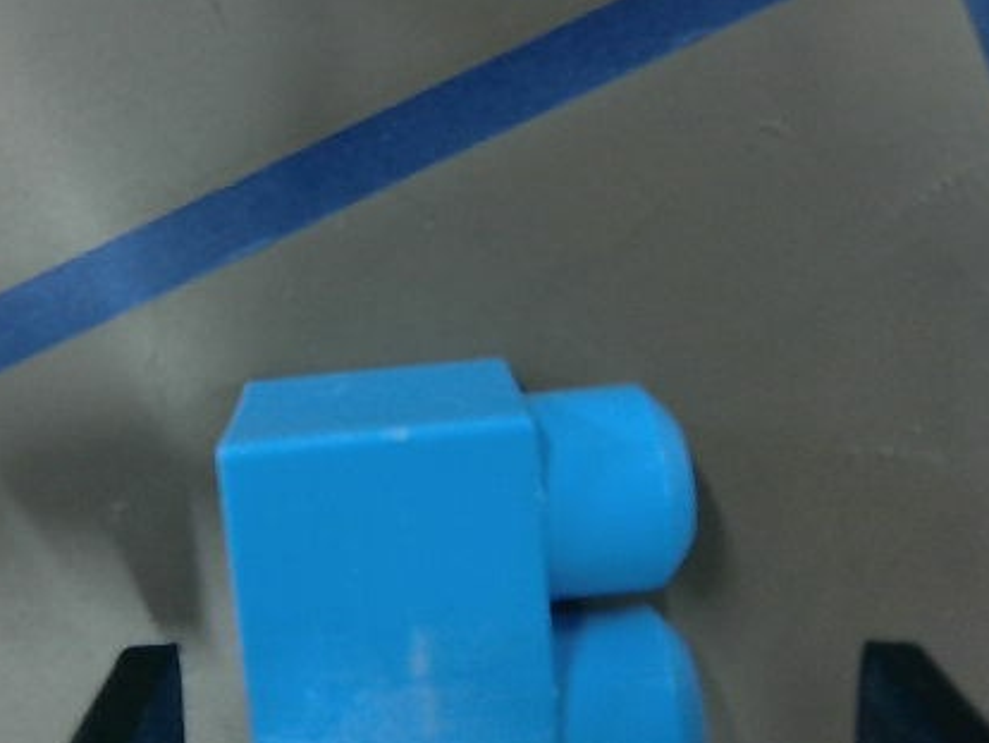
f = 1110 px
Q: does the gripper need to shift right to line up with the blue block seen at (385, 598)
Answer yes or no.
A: no
